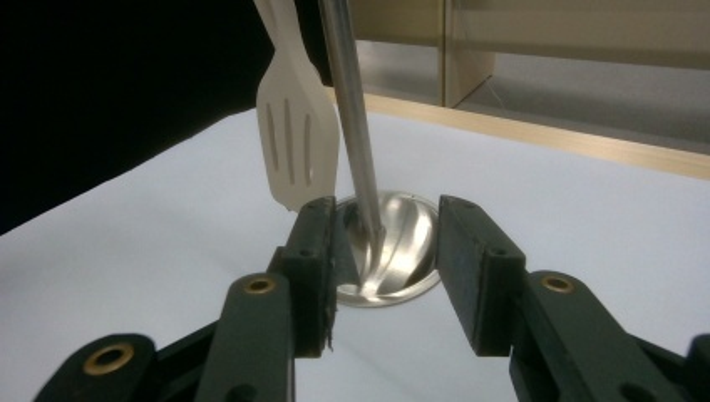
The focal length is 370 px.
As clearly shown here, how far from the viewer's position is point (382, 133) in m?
0.506

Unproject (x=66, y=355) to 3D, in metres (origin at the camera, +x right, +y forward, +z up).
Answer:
(-0.230, 0.288, -0.124)

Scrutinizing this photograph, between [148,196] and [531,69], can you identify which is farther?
[531,69]

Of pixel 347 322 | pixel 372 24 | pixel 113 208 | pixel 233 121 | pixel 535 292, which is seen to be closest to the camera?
pixel 535 292

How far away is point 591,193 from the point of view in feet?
1.181

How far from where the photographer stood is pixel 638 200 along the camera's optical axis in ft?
1.130

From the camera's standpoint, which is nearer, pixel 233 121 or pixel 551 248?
pixel 551 248

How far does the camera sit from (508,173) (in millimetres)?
403

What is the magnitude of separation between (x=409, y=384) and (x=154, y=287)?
0.792 feet

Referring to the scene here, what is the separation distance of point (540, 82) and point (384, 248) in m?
2.070

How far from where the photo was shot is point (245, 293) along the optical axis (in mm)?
69

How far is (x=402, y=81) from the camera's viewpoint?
2080mm

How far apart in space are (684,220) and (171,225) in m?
0.497

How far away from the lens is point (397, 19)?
1619 millimetres

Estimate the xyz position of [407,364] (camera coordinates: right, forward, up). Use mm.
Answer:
(37, 249, -112)

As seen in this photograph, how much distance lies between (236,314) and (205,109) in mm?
779

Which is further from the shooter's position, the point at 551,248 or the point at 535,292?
the point at 551,248

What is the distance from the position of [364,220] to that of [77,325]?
0.857 ft

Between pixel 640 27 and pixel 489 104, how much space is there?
2.233 ft

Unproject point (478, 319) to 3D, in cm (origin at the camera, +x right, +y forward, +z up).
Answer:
(2.6, 7.6, -2.5)

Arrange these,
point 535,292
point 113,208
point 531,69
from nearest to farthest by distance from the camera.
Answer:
point 535,292 < point 113,208 < point 531,69

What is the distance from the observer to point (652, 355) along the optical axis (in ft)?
0.203

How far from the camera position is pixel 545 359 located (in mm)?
64
